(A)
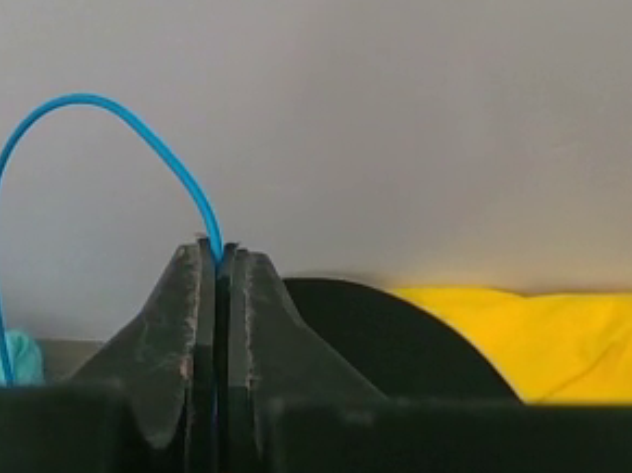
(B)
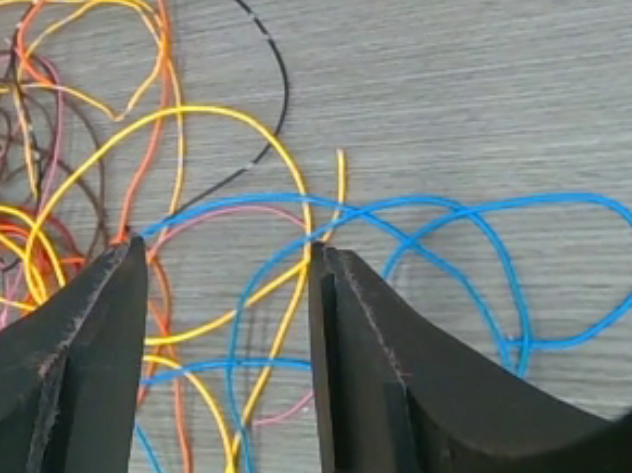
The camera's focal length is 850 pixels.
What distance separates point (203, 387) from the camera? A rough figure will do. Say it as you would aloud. thirty-two centimetres
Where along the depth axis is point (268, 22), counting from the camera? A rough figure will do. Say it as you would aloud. thirty-four centimetres
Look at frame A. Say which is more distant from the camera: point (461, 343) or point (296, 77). point (461, 343)
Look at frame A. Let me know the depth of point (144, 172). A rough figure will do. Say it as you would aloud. fifty-six centimetres
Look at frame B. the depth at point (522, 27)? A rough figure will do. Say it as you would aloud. thirty-one centimetres
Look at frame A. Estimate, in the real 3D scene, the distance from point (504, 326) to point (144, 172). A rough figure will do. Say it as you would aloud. twenty-five centimetres
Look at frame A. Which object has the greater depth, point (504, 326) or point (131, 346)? point (504, 326)
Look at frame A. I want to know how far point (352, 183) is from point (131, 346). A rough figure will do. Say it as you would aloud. forty-four centimetres
